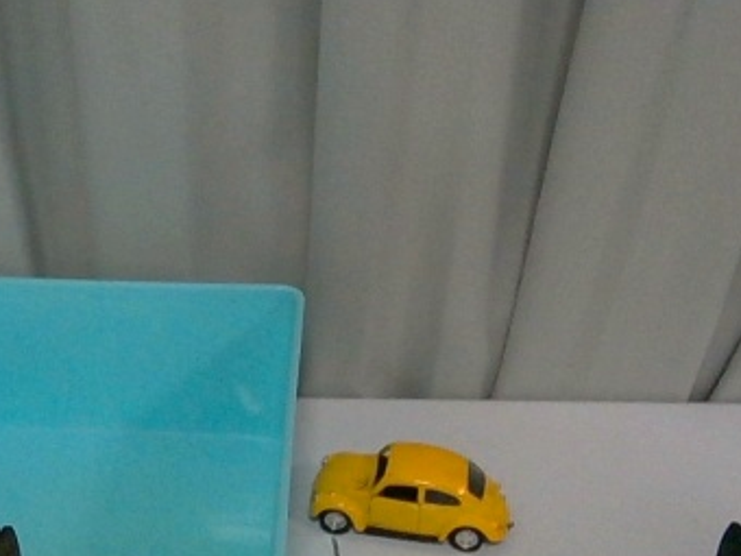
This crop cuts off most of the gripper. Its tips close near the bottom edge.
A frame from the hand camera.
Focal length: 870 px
The yellow beetle toy near (412, 496) — how far ahead of the fingertips along the approach axis? Reply in plain English. About 27.5 centimeters, forward only.
Where is the yellow beetle toy near (412, 496) left-right relative to the gripper fingers, and how far? Reply in plain English. For the yellow beetle toy near (412, 496): 6.1 centimeters right.
